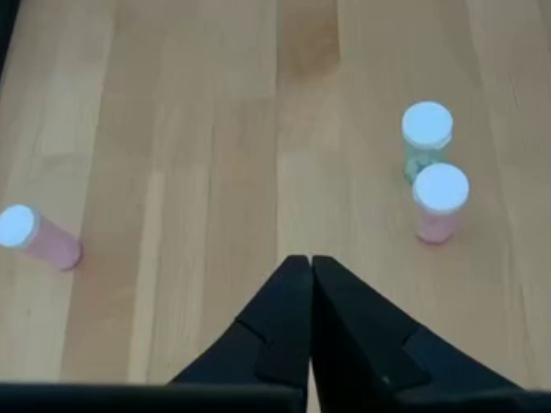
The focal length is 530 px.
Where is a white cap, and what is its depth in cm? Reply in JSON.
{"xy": [441, 185], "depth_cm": 27.0}
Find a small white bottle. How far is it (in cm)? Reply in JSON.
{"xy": [426, 117], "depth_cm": 28.7}
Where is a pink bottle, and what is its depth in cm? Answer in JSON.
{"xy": [23, 232], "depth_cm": 31.2}
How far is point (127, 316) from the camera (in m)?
0.343
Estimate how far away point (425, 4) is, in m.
0.392
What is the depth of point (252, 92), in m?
0.394
